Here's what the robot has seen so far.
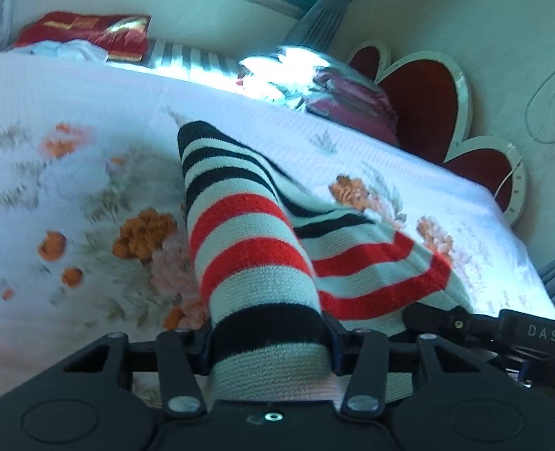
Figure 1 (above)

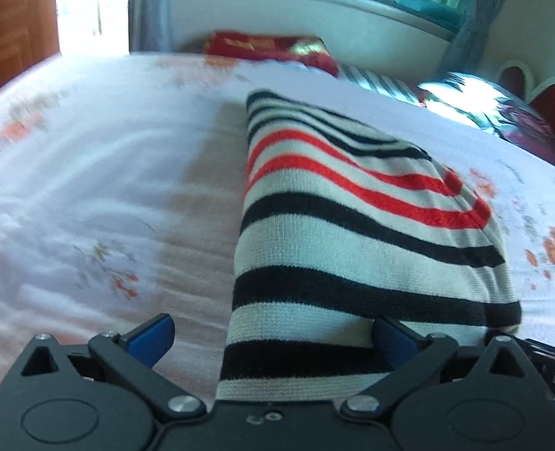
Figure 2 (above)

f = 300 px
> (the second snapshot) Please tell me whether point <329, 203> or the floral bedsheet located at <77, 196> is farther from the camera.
the floral bedsheet located at <77, 196>
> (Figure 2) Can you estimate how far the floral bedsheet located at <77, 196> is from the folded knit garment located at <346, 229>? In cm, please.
about 20.0 cm
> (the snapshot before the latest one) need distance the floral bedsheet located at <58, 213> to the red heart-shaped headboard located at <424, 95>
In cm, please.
about 152.0 cm
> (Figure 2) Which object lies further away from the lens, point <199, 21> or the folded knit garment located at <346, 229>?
point <199, 21>
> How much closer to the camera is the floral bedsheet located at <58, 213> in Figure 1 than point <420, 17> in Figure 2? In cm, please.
121.4 cm
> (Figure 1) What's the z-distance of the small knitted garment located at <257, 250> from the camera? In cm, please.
about 14.1 cm
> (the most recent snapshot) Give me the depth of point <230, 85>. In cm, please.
about 38.7 cm
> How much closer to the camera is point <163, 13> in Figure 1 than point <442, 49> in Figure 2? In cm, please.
20.9 cm
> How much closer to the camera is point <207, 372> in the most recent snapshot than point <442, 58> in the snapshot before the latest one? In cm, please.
100.9 cm
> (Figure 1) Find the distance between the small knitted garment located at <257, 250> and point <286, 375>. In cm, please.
about 6.0 cm
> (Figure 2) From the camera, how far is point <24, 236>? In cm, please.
about 16.5 cm
